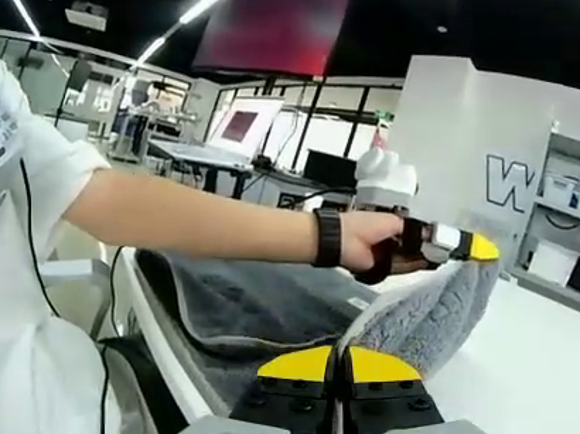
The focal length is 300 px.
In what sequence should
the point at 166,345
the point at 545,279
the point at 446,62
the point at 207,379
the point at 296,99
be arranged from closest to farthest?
the point at 207,379, the point at 166,345, the point at 545,279, the point at 446,62, the point at 296,99

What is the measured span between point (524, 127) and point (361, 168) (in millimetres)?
2888

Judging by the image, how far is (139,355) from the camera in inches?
14.91

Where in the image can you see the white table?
(569, 424)

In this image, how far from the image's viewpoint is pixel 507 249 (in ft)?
5.653

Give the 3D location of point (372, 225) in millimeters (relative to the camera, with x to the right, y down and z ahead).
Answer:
(87, 9, 308)

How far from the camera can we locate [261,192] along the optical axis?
2.771 m

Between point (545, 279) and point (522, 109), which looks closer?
point (545, 279)

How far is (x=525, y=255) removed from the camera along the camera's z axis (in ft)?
6.488

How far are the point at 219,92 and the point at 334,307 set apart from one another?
6.291m

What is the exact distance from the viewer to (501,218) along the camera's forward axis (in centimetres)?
229.5

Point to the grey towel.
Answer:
(427, 314)

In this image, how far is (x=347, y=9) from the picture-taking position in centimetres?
71.1

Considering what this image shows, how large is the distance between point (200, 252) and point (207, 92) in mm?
6228

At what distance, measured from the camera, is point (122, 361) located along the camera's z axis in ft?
1.139

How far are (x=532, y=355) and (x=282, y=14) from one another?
3.670 feet

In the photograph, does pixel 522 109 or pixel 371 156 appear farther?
pixel 522 109

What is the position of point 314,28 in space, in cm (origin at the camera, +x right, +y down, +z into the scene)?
(5.6, -56.0, 76.2)

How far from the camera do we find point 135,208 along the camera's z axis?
28.2 cm
